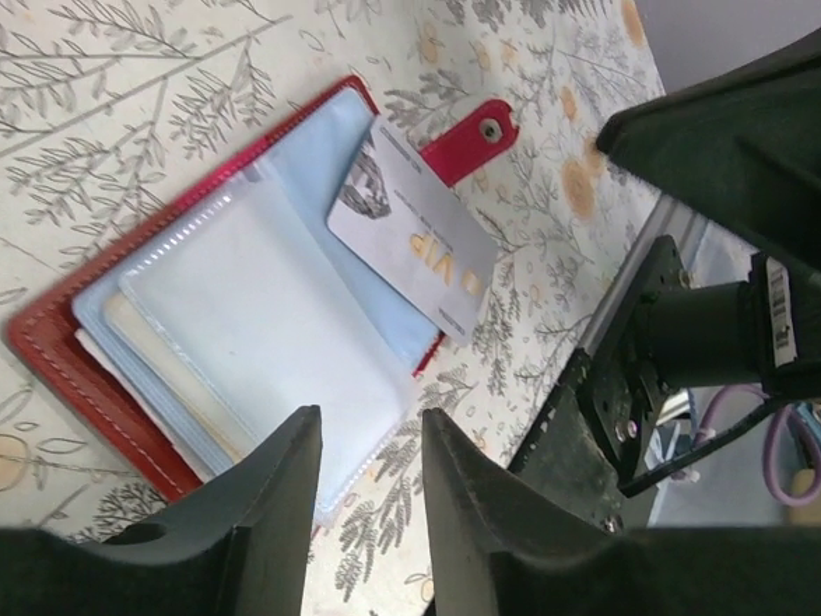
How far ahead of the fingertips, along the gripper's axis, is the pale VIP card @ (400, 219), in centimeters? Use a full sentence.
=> The fingertips would come level with the pale VIP card @ (400, 219) after a forward move of 10.2 centimeters.
